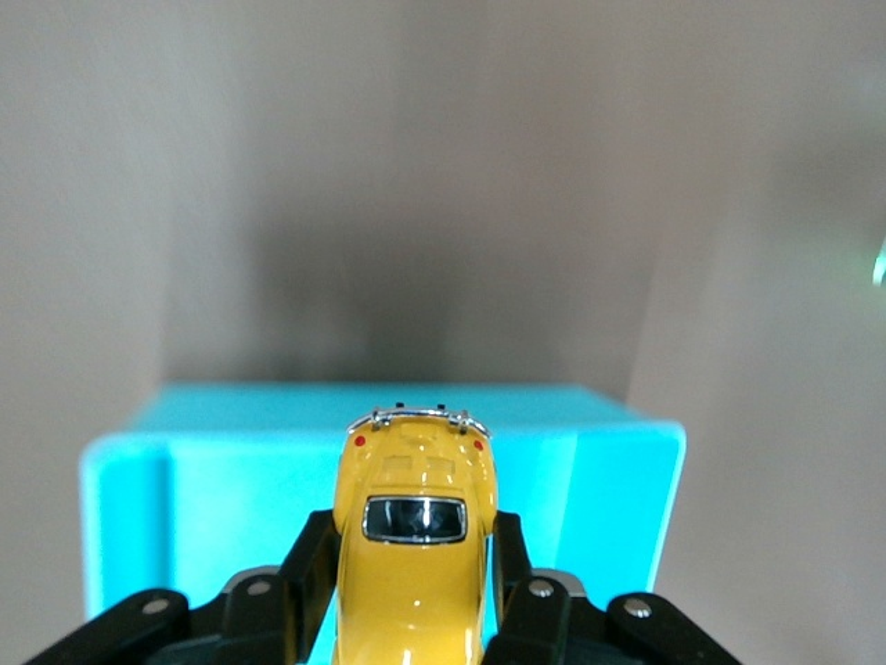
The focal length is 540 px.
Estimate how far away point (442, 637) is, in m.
0.130
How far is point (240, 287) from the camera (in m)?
0.294
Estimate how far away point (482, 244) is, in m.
0.323
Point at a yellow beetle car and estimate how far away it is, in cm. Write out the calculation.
Pixel: (417, 491)
Endpoints: (341, 534), (489, 534)
Apparent size = 489 - 341 = 148 px
True size ~ 4.0 cm
Depth = focal length * true size / apparent size = 540 * 4.0 / 148 = 14.6 cm
